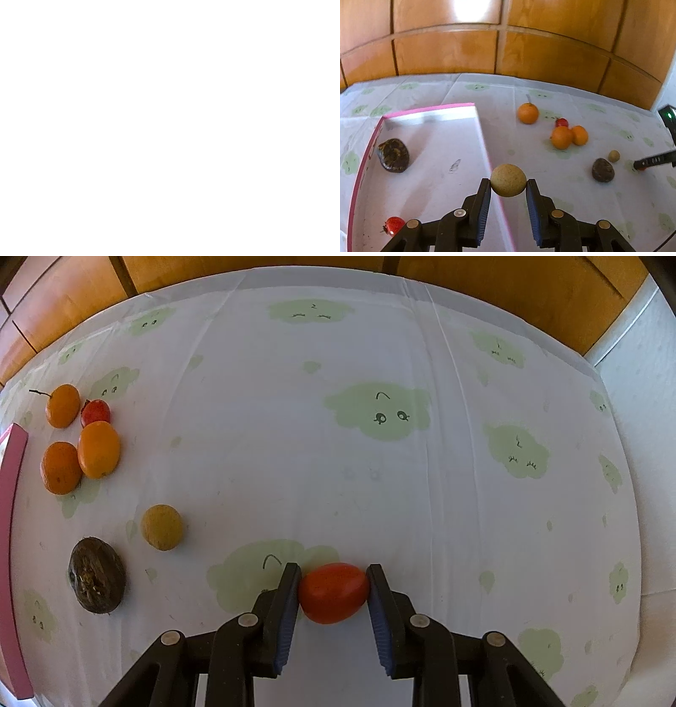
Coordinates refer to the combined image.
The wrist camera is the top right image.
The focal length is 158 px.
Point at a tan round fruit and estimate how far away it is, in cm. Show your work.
Location: (508, 179)
Opposite edges: (490, 181), (526, 181)
Span in pixels = 526 - 490 = 36 px
Actual span ≈ 2.7 cm
Depth = focal length × actual span / span in pixels = 158 × 2.7 / 36 = 11.9 cm
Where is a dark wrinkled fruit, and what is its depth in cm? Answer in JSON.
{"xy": [393, 155], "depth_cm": 17.0}
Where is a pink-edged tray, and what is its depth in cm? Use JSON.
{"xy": [462, 146], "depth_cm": 23.2}
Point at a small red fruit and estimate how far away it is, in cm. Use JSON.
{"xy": [392, 225], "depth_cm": 11.3}
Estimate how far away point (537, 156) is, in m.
0.246
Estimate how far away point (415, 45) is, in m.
0.379
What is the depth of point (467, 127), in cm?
26.3
